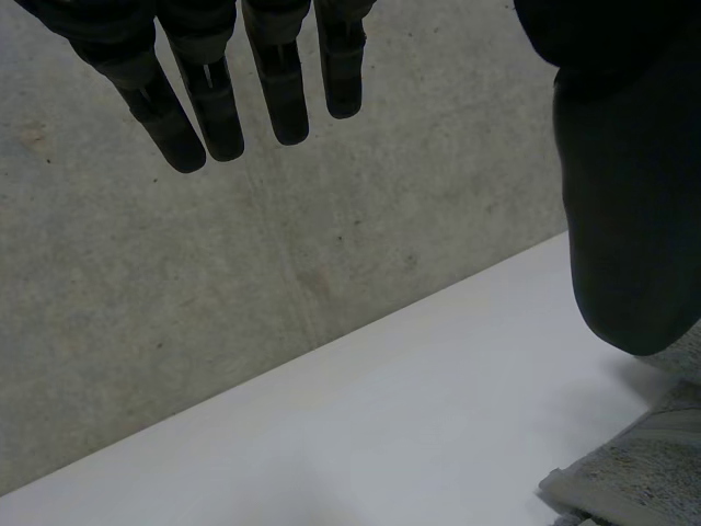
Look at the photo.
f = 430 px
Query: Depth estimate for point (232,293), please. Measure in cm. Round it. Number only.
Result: 64
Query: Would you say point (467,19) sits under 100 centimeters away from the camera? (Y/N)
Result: Y
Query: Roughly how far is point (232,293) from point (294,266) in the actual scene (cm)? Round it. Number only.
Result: 10
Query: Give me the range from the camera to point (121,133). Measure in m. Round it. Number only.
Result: 0.57
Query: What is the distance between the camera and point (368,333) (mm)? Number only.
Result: 674
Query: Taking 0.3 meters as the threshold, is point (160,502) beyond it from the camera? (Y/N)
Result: Y
